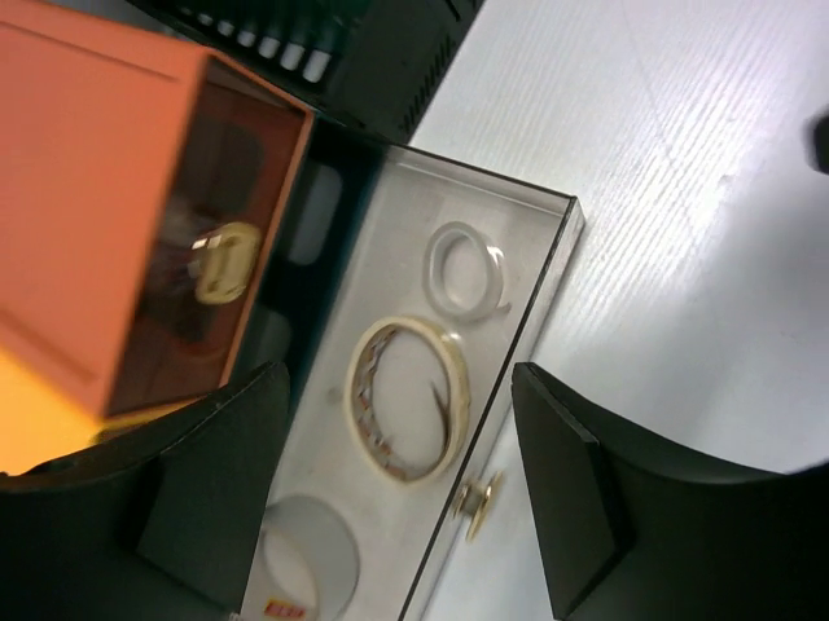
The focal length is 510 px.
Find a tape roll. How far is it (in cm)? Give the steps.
Location: (358, 404)
Endpoints: (402, 480), (411, 317)
Apparent size = sqrt((411 - 402)**2 + (480 - 317)**2) = 163 px
Physical size ~ 10.1 cm
Distance = focal length * physical size / apparent size = 510 * 10.1 / 163 = 31.6 cm
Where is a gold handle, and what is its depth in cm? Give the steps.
Location: (228, 252)
Endpoints: (227, 224), (227, 302)
Apparent size = 302 - 224 = 78 px
Physical size ~ 3.6 cm
Distance = focal length * physical size / apparent size = 510 * 3.6 / 78 = 23.5 cm
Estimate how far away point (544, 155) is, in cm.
28.8
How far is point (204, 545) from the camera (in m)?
0.09
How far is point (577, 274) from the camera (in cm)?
28.2
